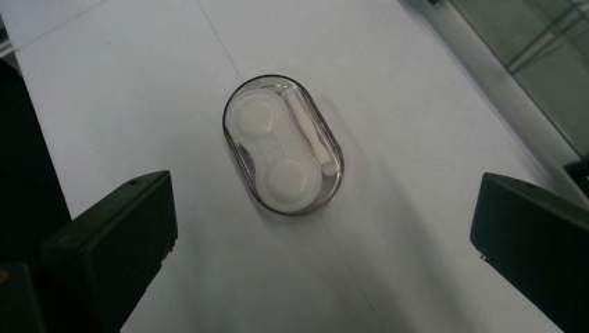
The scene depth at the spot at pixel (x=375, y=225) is 13.2 cm.
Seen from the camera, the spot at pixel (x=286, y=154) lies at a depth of 12.5 cm.
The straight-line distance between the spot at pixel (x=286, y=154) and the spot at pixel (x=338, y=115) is 3.6 cm.
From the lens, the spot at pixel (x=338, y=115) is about 14.3 cm away.
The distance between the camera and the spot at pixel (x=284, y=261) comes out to 13.4 cm.
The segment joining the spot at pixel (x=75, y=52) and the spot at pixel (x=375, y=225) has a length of 18.6 cm.
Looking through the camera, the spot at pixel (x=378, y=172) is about 13.6 cm away.
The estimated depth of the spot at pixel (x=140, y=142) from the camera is 15.3 cm.
